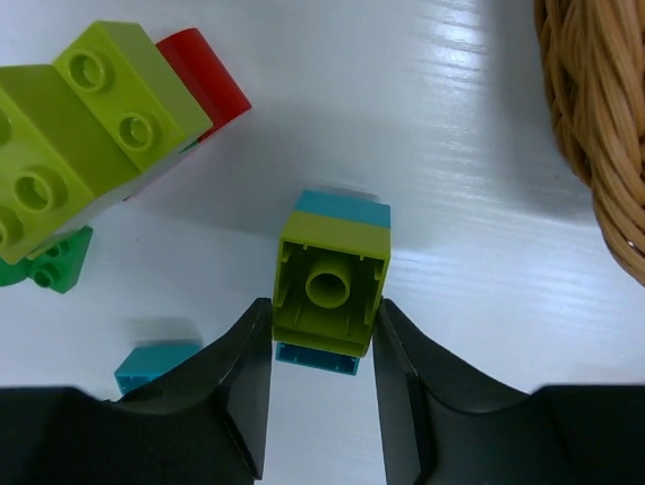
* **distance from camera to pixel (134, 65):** 10.2 cm.
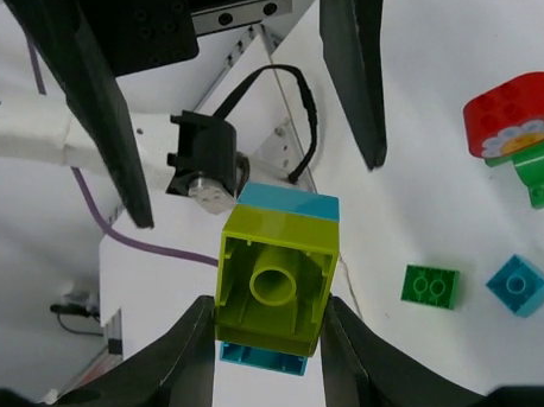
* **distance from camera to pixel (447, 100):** 43.7 cm.
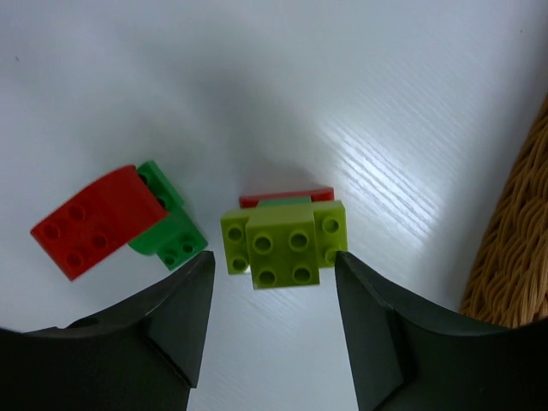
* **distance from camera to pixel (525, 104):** 20.2 cm.
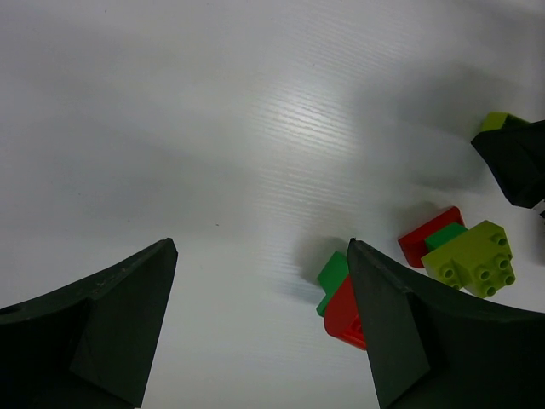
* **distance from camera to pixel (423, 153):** 28.8 cm.
